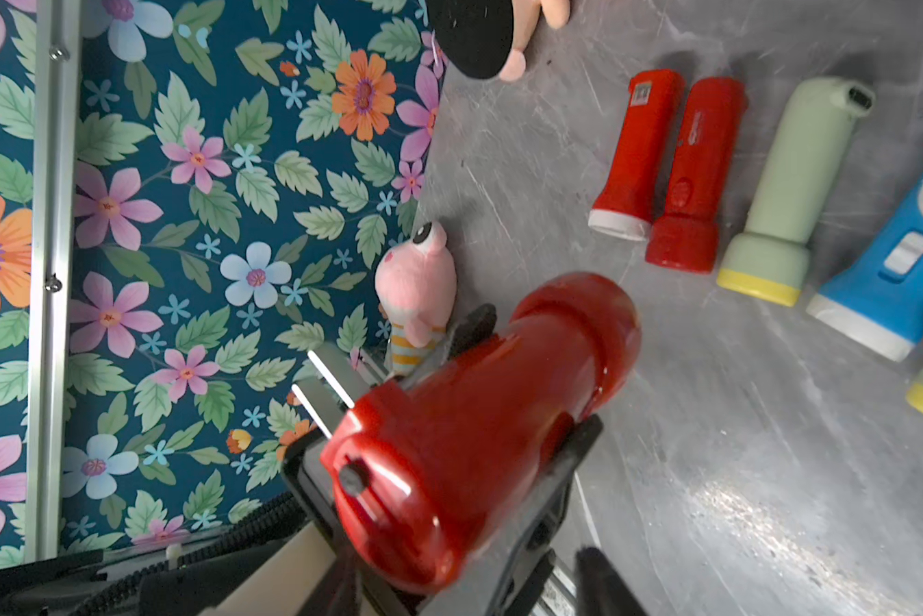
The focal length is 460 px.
Measured left/right from the fingertips, the red flashlight at pixel x=683, y=245 sits 5.9 inches to the right.
The estimated depth of the red flashlight at pixel x=683, y=245 from the camera is 12.1 inches.
